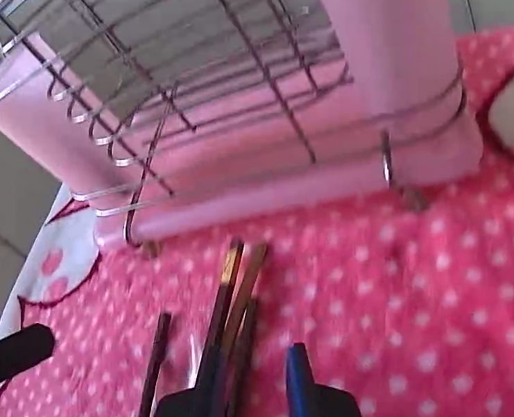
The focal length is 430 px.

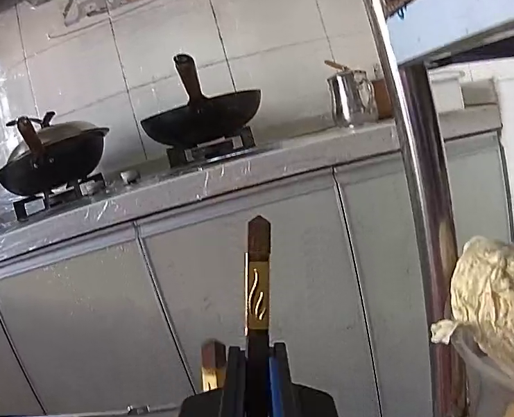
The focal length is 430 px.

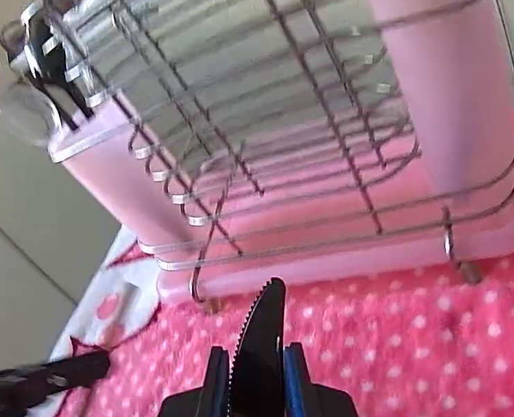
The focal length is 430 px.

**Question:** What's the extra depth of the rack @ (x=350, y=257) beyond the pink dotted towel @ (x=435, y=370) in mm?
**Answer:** 45 millimeters

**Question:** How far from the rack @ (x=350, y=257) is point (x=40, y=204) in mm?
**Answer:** 1004 millimeters

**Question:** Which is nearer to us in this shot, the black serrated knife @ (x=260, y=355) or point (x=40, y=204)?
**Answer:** the black serrated knife @ (x=260, y=355)

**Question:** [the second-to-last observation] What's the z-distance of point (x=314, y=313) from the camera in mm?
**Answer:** 844 millimeters

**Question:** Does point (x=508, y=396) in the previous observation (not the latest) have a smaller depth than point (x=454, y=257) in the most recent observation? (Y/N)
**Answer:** N

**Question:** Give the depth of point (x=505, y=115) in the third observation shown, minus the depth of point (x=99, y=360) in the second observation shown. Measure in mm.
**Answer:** -670 millimeters

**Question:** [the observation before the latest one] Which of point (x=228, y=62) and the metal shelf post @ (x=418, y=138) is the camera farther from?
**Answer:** point (x=228, y=62)

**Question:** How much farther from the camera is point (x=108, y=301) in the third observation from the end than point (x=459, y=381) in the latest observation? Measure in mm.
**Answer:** 112 millimeters

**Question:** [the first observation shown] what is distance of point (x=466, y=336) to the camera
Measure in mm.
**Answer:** 168 millimeters

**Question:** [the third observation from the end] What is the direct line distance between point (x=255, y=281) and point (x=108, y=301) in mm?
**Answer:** 126 millimeters

